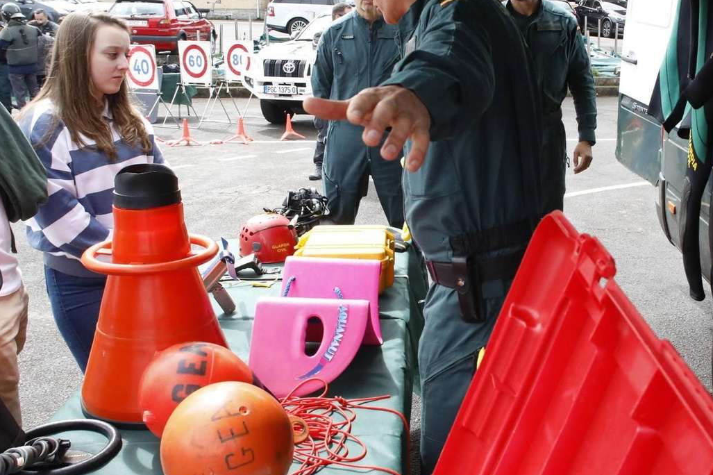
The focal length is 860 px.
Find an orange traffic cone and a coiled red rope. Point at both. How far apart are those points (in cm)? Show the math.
Orange traffic cone: at (143, 290), depth ≈ 161.6 cm
Coiled red rope: at (333, 440), depth ≈ 163.9 cm
Offset across the image ≈ 45.4 cm
Depth offset = 163.9 - 161.6 = 2.3 cm
Total distance = √(offset across the image² + depth offset²) = √(45.4² + 2.3²) = 45.5 cm
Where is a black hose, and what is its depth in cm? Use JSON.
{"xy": [21, 471], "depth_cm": 146.7}
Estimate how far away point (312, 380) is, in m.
1.816
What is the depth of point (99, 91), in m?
2.215
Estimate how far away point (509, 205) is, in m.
1.776
